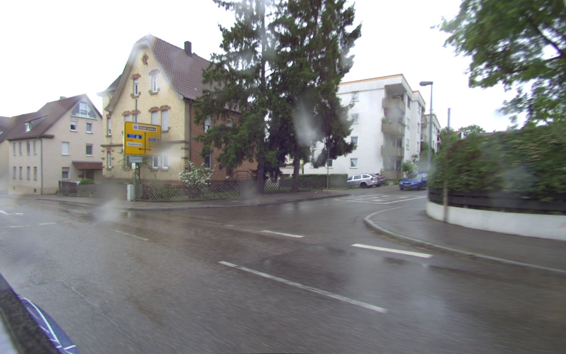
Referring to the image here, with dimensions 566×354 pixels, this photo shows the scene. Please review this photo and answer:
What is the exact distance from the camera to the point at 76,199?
2421 cm

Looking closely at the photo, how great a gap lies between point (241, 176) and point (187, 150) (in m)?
7.09

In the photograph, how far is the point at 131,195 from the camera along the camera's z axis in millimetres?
19865

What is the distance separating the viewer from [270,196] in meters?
18.6

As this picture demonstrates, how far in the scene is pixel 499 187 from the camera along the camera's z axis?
6757mm

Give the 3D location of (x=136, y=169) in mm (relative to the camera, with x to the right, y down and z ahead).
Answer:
(-12124, -535, 25183)

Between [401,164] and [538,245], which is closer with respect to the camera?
[538,245]

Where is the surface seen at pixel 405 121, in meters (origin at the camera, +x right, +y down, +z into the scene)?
(16.10, -6.73, 37.28)

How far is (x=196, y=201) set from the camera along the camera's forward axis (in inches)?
658

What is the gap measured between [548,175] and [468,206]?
2.07m

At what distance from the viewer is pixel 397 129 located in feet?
110

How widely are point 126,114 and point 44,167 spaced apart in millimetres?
16796

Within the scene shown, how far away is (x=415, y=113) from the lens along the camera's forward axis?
40.7m

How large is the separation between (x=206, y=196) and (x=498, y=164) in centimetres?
1426

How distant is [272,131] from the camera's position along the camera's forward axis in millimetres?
17834

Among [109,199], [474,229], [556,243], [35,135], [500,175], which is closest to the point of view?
[556,243]

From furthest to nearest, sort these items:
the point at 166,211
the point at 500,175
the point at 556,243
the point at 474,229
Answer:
the point at 166,211
the point at 474,229
the point at 500,175
the point at 556,243

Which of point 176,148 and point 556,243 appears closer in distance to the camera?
point 556,243

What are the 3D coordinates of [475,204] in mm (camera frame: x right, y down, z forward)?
(5106, 731, 7651)

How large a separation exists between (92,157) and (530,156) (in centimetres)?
4448

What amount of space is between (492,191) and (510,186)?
49 cm

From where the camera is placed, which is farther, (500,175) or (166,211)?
(166,211)

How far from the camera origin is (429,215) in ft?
32.8
